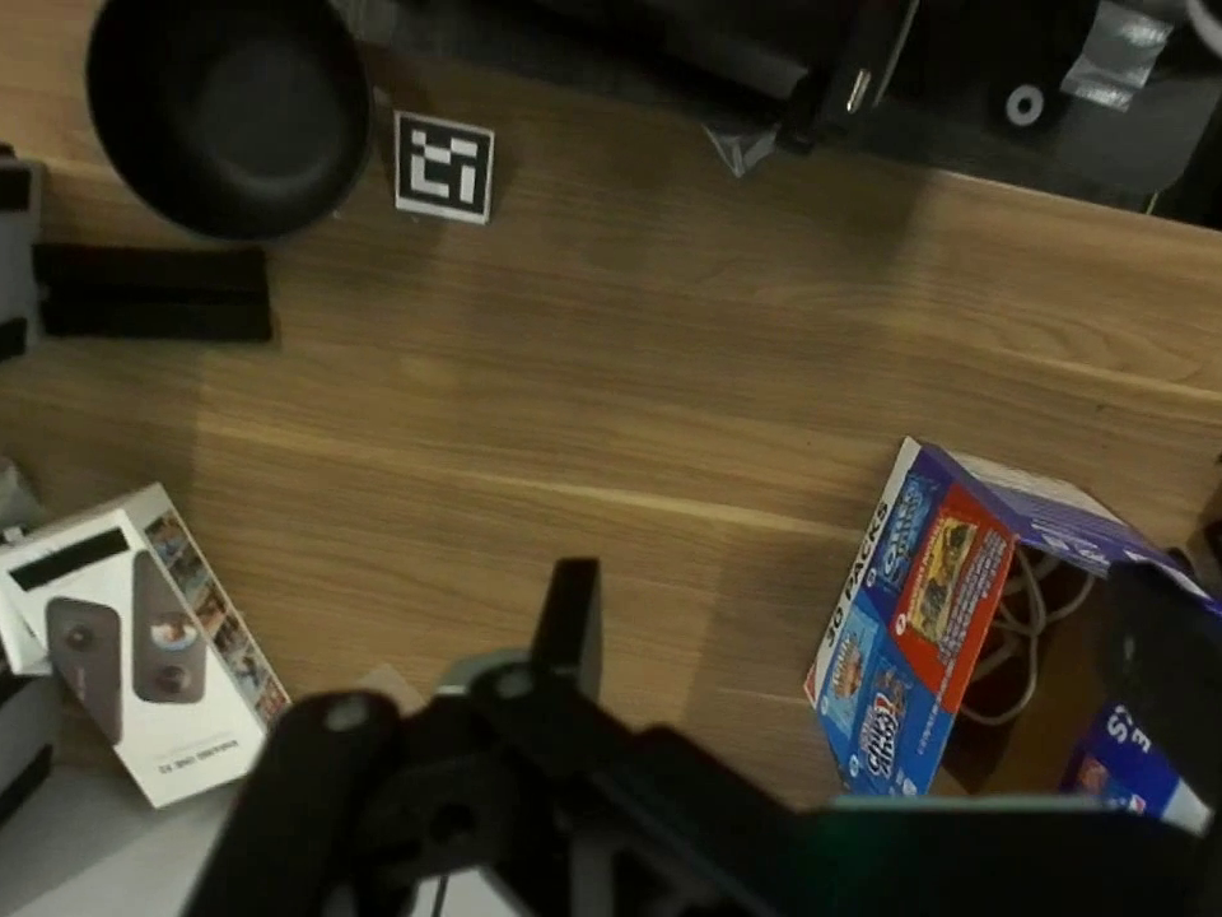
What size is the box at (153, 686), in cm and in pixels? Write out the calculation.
Real span ≈ 24.2 cm
Edges: (54, 523), (213, 784)
Span in pixels = sqrt((213 - 54)^2 + (784 - 523)^2) = 306 px
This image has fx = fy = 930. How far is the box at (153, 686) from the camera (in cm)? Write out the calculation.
Distance = focal length * real span / span in pixels = 930 * 24.2 / 306 = 73.5 cm
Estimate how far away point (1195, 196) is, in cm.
85.1
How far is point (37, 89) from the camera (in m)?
0.636
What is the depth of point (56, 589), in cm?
70.7
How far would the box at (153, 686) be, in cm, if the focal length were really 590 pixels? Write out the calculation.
Distance = focal length * real span / span in pixels = 590 * 24.2 / 306 = 46.7 cm
